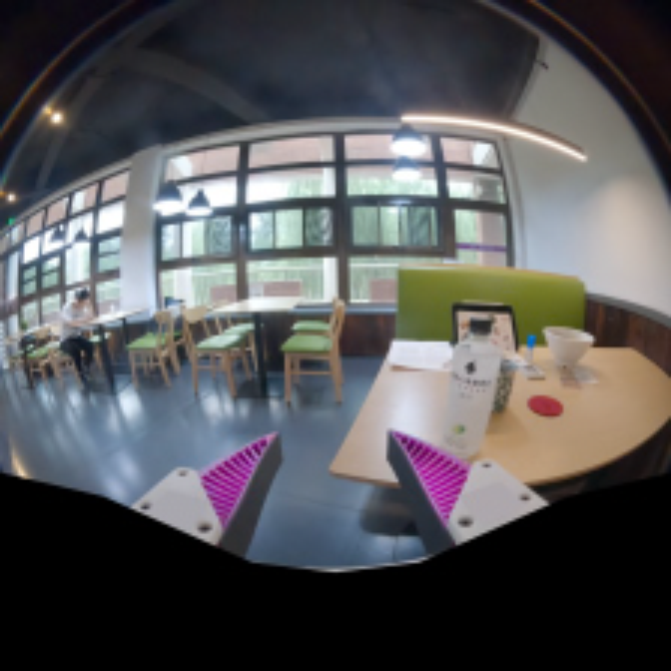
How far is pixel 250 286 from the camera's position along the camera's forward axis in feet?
10.464

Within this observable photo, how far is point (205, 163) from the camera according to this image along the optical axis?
2726 millimetres

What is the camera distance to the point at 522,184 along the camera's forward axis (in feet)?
7.673

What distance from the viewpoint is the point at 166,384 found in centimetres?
220.9

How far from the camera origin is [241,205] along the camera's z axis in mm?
2927

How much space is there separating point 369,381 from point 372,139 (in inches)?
122.66

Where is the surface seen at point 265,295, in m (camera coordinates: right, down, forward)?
(-0.918, -0.496, 3.227)

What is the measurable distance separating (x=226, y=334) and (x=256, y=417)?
0.961m

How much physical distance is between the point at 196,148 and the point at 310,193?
6.163 feet

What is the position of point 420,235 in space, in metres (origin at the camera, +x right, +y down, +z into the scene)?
(1.076, -1.272, 3.081)

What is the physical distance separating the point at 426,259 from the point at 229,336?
251.8cm

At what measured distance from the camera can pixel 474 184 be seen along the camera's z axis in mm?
2843

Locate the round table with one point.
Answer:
[570,450]

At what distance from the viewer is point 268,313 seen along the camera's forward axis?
2.010 m

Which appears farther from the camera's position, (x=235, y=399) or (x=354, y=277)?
(x=354, y=277)

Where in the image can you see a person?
(76, 319)

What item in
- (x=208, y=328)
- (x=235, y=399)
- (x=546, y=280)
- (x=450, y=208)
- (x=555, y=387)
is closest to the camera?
(x=555, y=387)

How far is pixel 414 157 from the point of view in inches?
111.16

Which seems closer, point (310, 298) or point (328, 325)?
point (328, 325)
